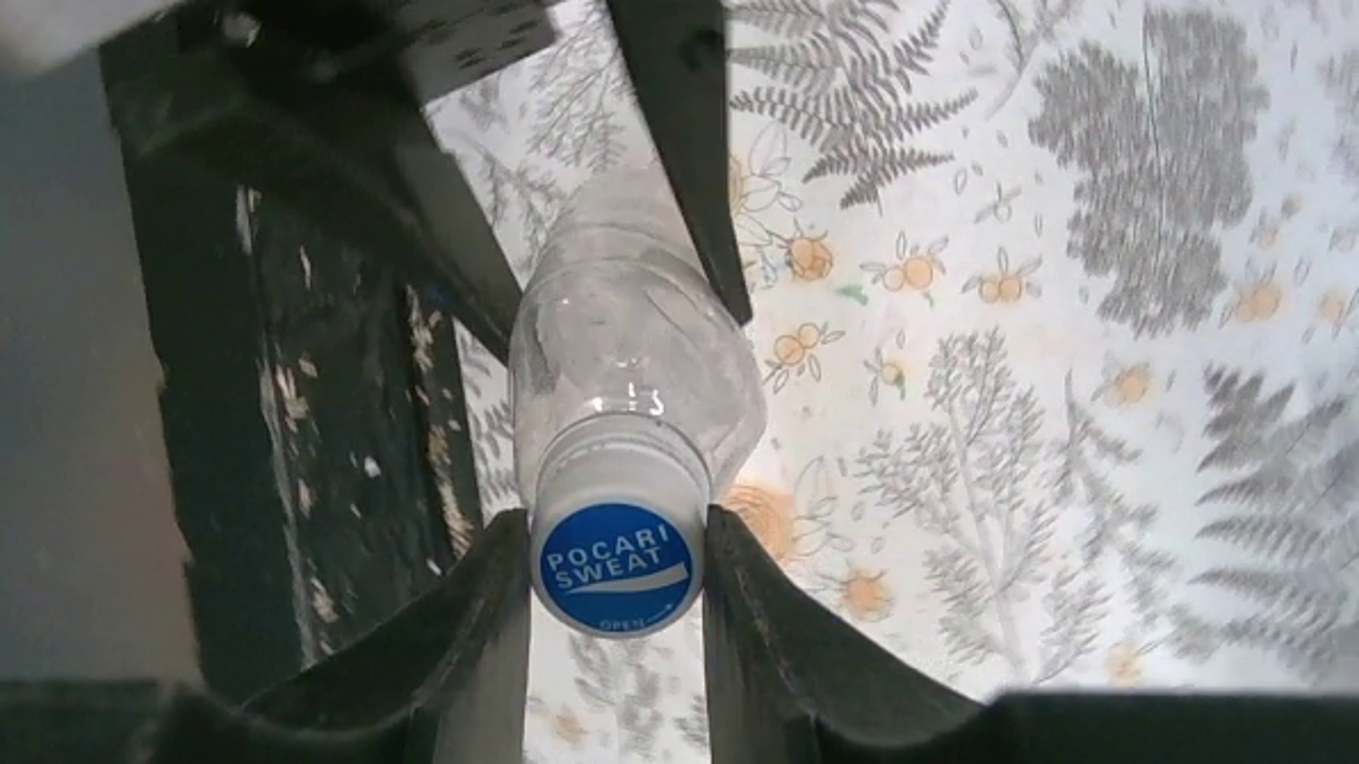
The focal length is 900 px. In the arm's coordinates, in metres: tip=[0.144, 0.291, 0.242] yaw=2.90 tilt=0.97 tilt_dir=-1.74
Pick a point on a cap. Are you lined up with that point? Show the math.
Cap: pixel (621, 500)
Spot straight below the gripper: (621, 528)
Error right in the picture ≈ 0.001 m
Error up in the picture ≈ 0.004 m
Picture right, in the arm's axes = (cos(yaw), sin(yaw)) = (cos(2.90), sin(2.90)) = (-0.971, 0.239)
Picture up, in the arm's axes = (-sin(yaw), cos(yaw)) = (-0.239, -0.971)
Move = error right × picture right + error up × picture up = 0.001 × (-0.971, 0.239) + 0.004 × (-0.239, -0.971) = (-0.002, -0.004) m
New position = tip + move = (0.144, 0.291) + (-0.002, -0.004) = (0.142, 0.287) m
Distance to move = √((-0.002)² + (-0.004)²) = 0.004 m
Lined up (within 0.02 m)? 0.004 < 0.02, so yes
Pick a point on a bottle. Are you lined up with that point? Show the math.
Bottle: pixel (637, 382)
Spot straight below the gripper: (621, 528)
Error right in the picture ≈ 0.001 m
Error up in the picture ≈ 0.027 m
Picture right, in the arm's axes = (cos(yaw), sin(yaw)) = (cos(2.90), sin(2.90)) = (-0.971, 0.239)
Picture up, in the arm's axes = (-sin(yaw), cos(yaw)) = (-0.239, -0.971)
Move = error right × picture right + error up × picture up = 0.001 × (-0.971, 0.239) + 0.027 × (-0.239, -0.971) = (-0.007, -0.026) m
New position = tip + move = (0.144, 0.291) + (-0.007, -0.026) = (0.137, 0.265) m
Distance to move = √((-0.007)² + (-0.026)²) = 0.027 m
Lined up (within 0.02 m)? 0.027 ≥ 0.02, so no
